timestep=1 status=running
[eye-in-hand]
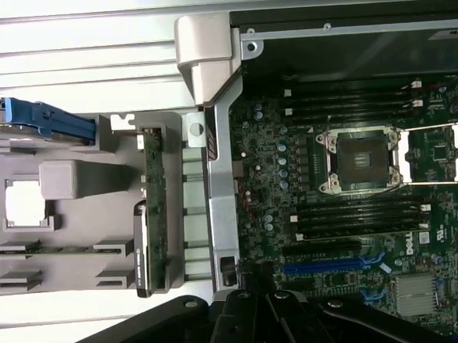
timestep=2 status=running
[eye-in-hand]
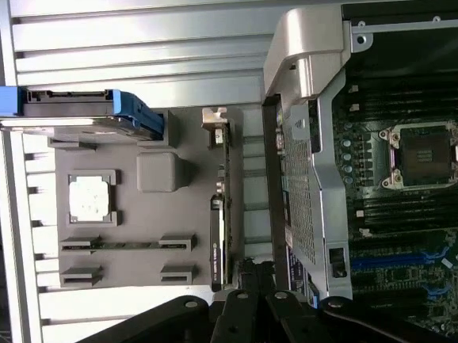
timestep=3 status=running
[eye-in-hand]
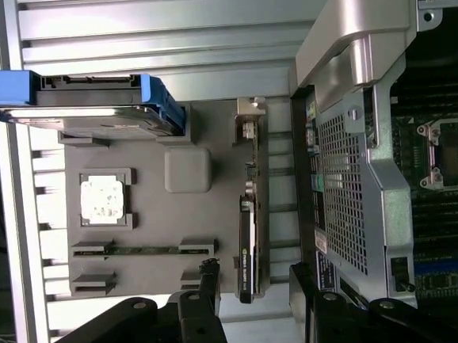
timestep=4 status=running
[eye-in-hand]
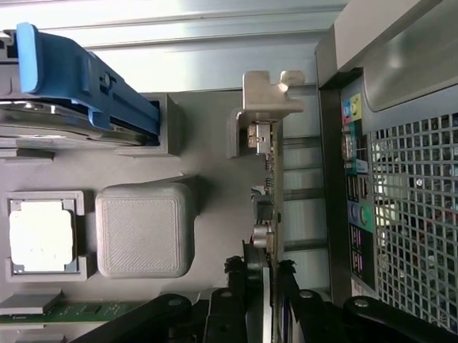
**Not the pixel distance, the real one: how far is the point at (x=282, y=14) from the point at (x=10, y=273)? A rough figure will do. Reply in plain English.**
The point at (x=282, y=14) and the point at (x=10, y=273) sit about 27cm from each other.

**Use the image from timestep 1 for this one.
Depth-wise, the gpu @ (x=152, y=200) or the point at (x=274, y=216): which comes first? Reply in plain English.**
Of the gpu @ (x=152, y=200) and the point at (x=274, y=216), nearest the camera position is the gpu @ (x=152, y=200).

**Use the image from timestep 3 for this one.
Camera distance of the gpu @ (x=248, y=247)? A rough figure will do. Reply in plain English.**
In camera coordinates, the gpu @ (x=248, y=247) has a depth of 26cm.

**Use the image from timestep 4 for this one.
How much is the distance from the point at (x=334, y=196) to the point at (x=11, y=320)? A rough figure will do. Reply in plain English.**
The distance of the point at (x=334, y=196) from the point at (x=11, y=320) is about 24cm.

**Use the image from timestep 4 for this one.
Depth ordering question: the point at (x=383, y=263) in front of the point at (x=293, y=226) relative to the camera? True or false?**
True

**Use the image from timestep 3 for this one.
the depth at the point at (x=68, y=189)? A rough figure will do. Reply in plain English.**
The picture puts the point at (x=68, y=189) at a depth of 34cm.

